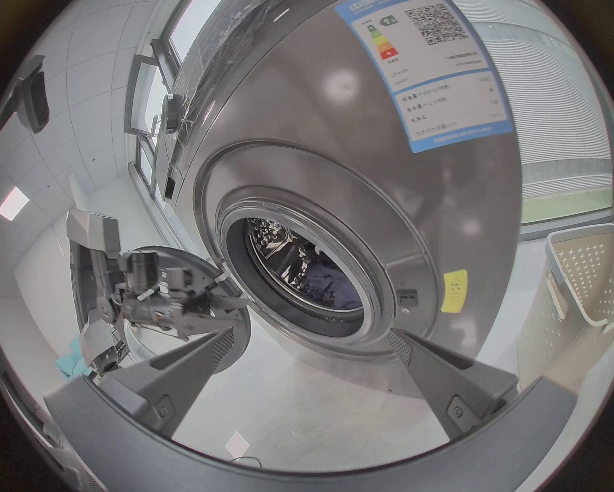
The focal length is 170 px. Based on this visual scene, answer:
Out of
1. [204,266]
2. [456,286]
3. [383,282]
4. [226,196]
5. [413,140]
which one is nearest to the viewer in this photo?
[413,140]

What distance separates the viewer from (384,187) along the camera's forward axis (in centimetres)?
10.7

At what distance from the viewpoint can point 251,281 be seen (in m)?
0.39

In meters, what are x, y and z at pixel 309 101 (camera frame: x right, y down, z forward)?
(0.001, -0.100, 0.093)

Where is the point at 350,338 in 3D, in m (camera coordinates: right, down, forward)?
(0.078, 0.166, 0.272)

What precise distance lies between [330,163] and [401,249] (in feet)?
0.30

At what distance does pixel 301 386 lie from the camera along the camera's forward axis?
518 mm

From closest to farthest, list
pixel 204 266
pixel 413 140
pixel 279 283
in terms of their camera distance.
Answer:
pixel 413 140 → pixel 204 266 → pixel 279 283

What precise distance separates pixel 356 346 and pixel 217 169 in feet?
1.19

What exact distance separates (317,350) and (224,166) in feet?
1.45

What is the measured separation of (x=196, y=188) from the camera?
244mm

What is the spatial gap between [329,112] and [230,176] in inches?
5.73

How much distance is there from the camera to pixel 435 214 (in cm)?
9.6

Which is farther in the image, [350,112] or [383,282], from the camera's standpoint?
[383,282]

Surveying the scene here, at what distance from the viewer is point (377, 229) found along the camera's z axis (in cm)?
13.4

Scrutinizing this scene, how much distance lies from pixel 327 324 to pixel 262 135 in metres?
0.37

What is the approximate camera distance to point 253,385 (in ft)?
1.93

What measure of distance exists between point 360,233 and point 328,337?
27.1 cm

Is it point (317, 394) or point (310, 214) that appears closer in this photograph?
point (310, 214)

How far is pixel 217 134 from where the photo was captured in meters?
0.15

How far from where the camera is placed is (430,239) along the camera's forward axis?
4.25 inches

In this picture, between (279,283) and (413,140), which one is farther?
(279,283)

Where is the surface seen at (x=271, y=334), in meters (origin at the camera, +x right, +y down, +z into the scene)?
(-0.126, 0.311, 0.544)
